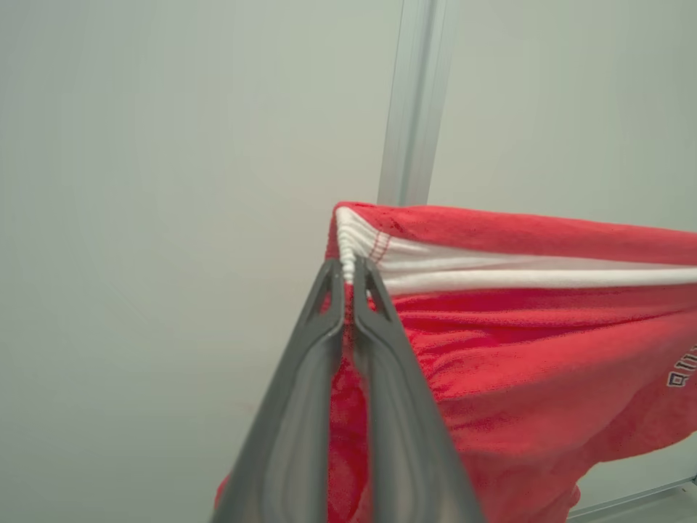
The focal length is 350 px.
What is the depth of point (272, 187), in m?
0.403
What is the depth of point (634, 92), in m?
0.491
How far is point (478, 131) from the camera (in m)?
0.451
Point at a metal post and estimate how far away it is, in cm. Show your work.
Location: (412, 102)
Edge pixels: (390, 98), (444, 105)
Apparent size = √((444 − 390)² + (105 − 98)²) = 54 px
Actual size ≈ 6.9 cm
Depth = focal length × actual size / apparent size = 350 × 6.9 / 54 = 44.7 cm
